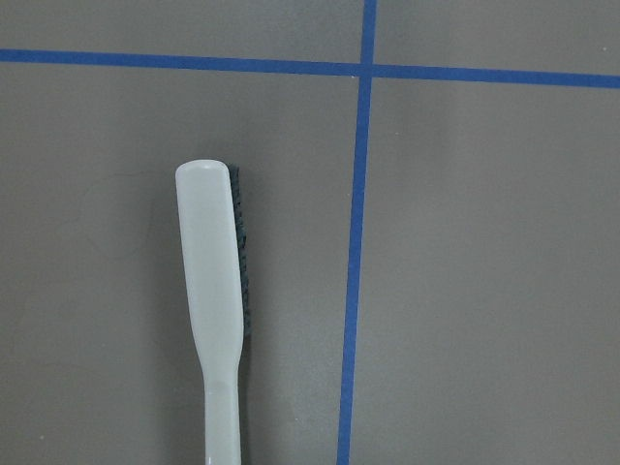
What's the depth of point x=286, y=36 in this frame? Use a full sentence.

Point x=286, y=36 has a depth from the camera of 14.0 inches.

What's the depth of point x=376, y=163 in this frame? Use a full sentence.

Point x=376, y=163 has a depth from the camera of 14.1 inches.

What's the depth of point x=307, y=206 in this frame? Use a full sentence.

Point x=307, y=206 has a depth from the camera of 14.3 inches.

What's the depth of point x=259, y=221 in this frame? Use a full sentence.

Point x=259, y=221 has a depth from the camera of 14.4 inches.

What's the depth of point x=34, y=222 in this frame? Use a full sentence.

Point x=34, y=222 has a depth from the camera of 14.6 inches.

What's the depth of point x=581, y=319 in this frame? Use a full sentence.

Point x=581, y=319 has a depth from the camera of 14.2 inches.

